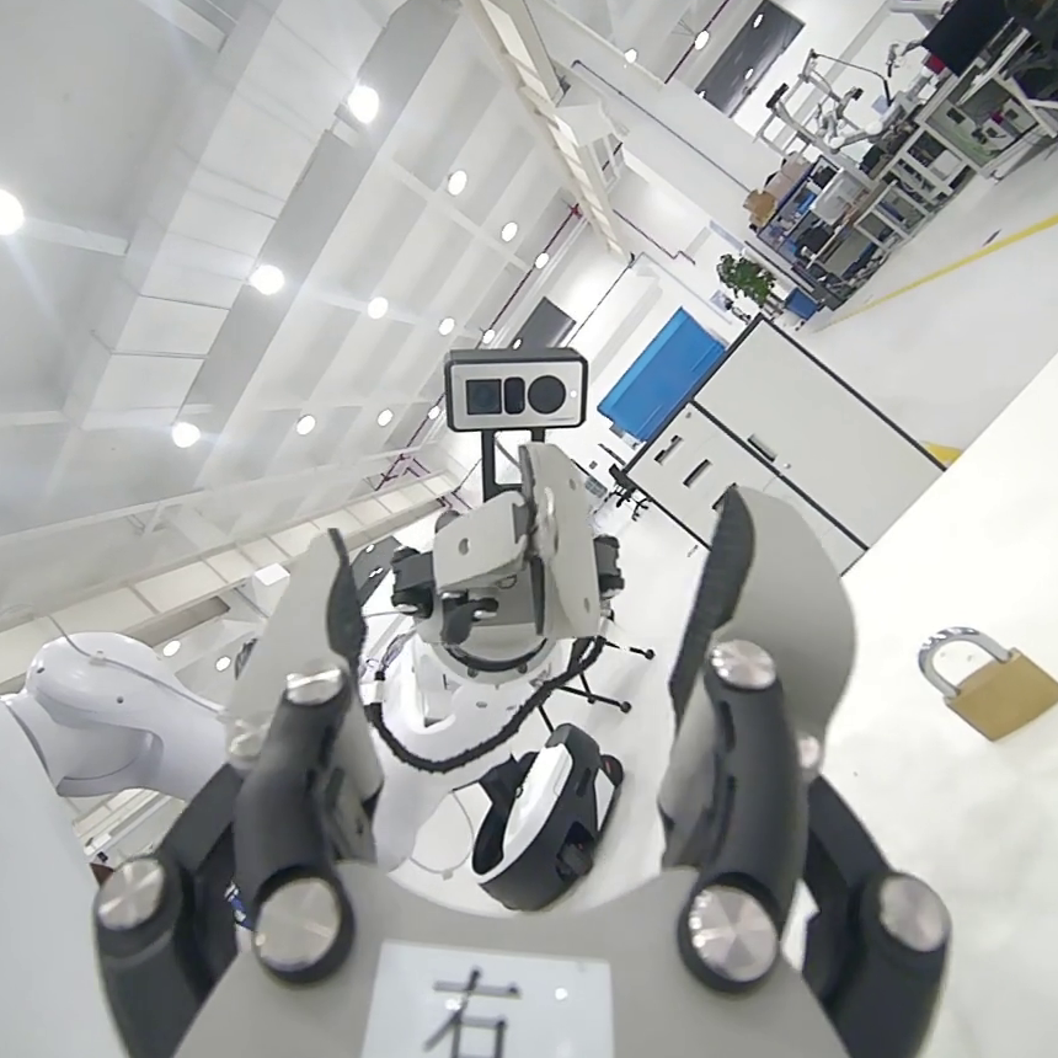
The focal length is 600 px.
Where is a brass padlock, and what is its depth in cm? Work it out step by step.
Pixel: (1009, 690)
Edges: (959, 714), (1009, 650)
Apparent size = √((1009 − 959)² + (714 − 650)²) = 81 px
Real size ≈ 4.0 cm
Depth = focal length × real size / apparent size = 600 × 4.0 / 81 = 29.6 cm
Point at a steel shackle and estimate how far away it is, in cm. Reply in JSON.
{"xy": [960, 631], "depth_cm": 28.7}
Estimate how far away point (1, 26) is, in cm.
208.9
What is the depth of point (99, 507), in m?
4.022
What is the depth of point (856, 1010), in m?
0.060
